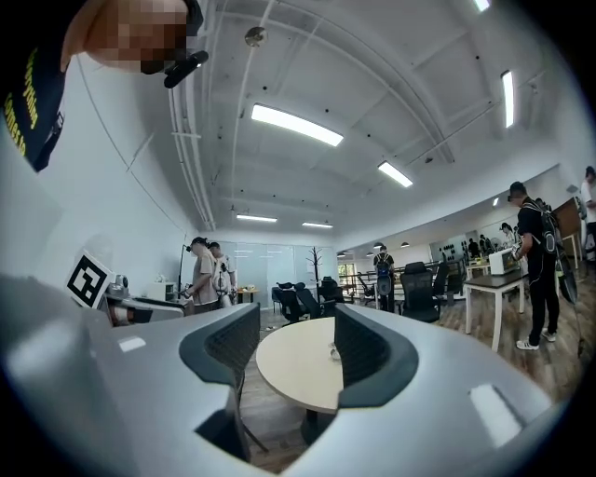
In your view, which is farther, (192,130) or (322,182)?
(322,182)

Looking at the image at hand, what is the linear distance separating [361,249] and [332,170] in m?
3.716

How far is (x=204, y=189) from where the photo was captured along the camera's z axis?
233.6cm

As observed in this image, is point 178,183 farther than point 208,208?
No

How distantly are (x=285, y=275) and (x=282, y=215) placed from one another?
234.0 centimetres

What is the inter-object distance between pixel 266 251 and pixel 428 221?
5.268 metres

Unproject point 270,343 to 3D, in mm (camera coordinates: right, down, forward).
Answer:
(-166, 649, 724)

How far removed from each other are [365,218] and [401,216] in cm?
143.9

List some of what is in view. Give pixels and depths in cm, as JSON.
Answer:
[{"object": "table", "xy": [289, 364], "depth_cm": 51.2}]

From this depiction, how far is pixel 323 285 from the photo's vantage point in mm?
2664

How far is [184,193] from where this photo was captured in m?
2.712

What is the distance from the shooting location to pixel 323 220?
20.343ft

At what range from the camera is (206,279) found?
144.1 centimetres

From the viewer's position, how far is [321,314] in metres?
2.331

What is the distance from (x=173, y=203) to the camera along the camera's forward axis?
2.258m

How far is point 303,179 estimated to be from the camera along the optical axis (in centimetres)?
379.6

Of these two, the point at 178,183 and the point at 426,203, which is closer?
the point at 178,183

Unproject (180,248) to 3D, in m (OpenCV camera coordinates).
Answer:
(-2.694, 0.278, 2.666)
